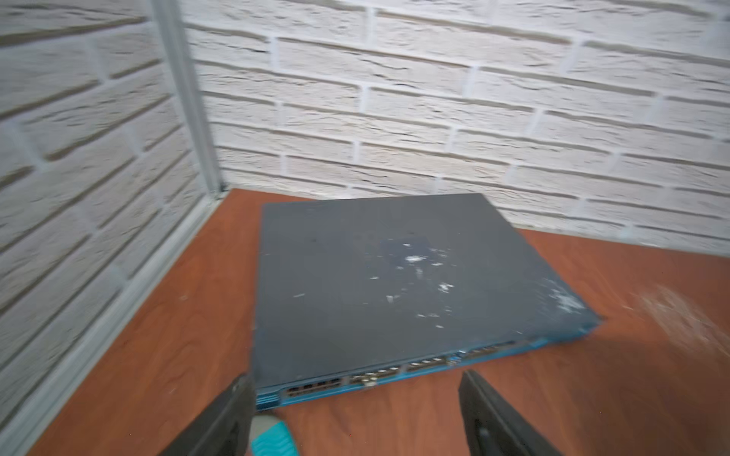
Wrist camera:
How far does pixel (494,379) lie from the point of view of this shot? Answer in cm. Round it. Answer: 31 centimetres
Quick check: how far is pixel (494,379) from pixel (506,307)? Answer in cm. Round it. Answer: 8 centimetres
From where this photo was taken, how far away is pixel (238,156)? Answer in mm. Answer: 538 millimetres
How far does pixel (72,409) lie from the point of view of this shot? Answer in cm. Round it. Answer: 25 centimetres
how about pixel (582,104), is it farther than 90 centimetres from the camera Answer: nope
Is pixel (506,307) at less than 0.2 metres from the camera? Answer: nope
